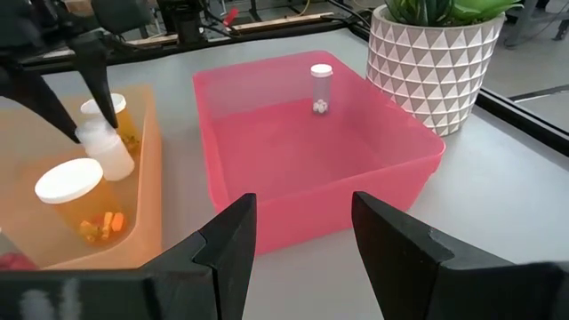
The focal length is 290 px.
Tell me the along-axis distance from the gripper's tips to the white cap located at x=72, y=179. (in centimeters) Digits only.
10.6
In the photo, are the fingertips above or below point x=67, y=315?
above
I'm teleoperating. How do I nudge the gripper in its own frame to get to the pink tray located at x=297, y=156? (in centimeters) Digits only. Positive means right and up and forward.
(0.6, -5.8, 21.2)
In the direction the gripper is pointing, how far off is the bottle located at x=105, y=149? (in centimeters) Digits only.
16.5
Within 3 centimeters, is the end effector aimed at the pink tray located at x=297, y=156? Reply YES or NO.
NO
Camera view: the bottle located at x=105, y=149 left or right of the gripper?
left
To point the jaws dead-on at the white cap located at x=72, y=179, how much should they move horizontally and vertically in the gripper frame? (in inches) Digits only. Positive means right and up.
(-6.9, -1.5)
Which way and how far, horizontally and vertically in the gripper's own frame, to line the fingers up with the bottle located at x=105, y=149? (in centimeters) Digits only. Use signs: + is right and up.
(-18.2, -3.5)
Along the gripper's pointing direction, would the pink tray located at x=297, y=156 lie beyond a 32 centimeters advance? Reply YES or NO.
NO
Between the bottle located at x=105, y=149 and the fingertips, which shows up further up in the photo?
the bottle located at x=105, y=149
